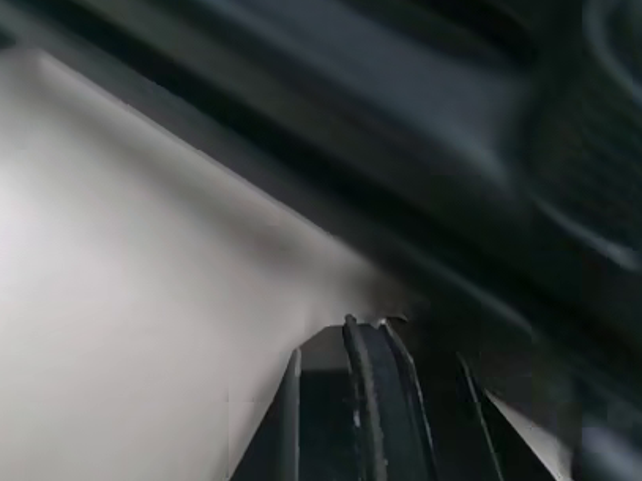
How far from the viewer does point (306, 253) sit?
0.10 meters

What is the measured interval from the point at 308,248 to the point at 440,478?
0.05 meters

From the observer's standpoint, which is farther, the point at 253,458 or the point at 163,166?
the point at 163,166

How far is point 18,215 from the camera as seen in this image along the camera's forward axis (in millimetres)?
106

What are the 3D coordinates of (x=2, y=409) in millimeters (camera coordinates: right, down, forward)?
(-47, 25, 91)

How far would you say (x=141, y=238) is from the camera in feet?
0.34

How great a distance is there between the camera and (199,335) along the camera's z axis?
9.8cm

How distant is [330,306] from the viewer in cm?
9.9

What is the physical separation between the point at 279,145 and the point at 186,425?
46 millimetres

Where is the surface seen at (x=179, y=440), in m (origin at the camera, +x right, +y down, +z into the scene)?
(-0.021, 0.030, 0.091)

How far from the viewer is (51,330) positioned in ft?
0.32

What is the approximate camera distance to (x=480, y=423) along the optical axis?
64mm

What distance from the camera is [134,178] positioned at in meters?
0.11

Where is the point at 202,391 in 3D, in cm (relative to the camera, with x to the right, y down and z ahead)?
(-1.8, 2.3, 9.4)

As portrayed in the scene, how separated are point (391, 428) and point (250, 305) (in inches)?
1.65

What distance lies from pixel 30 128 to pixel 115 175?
1.8 cm

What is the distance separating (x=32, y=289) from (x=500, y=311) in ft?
0.24

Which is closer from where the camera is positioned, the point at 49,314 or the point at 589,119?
the point at 589,119

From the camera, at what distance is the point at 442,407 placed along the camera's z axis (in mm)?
66

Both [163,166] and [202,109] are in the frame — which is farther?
[163,166]

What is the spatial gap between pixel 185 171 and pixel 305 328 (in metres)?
0.03
